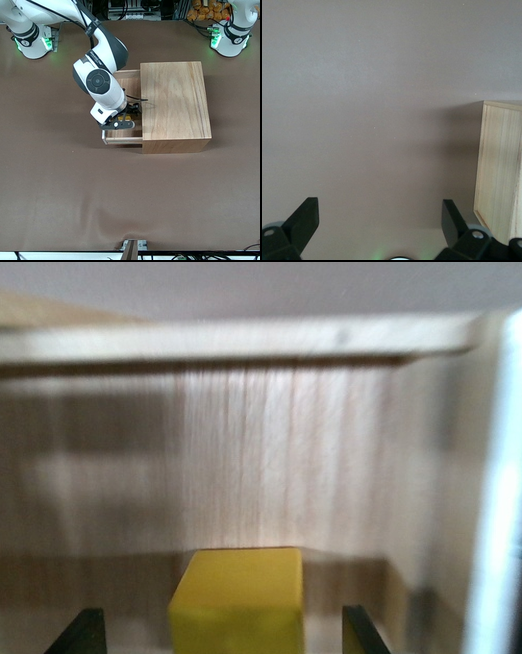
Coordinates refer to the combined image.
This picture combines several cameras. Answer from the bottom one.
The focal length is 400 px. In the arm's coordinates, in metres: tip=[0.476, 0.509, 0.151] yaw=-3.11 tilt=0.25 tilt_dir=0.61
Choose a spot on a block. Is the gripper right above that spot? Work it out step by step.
Block: at (241, 632)
Going straight down, the gripper lands at: (224, 613)
Error right in the image: about 0.009 m
Error up in the image: about 0.001 m
Image right, in the arm's axes = (cos(yaw), sin(yaw)) = (cos(-3.11), sin(-3.11)) = (-1.000, -0.032)
Image up, in the arm's axes = (-sin(yaw), cos(yaw)) = (0.032, -1.000)
Move = error right * image right + error up * image up = 0.009 * (-1.000, -0.032) + 0.001 * (0.032, -1.000) = (-0.009, -0.001) m
New position = tip + move = (0.476, 0.509) + (-0.009, -0.001) = (0.467, 0.508) m
Distance to move = sqrt((-0.009)^2 + (-0.001)^2) = 0.009 m
Lined up (within 0.02 m)? 0.009 < 0.02, so yes
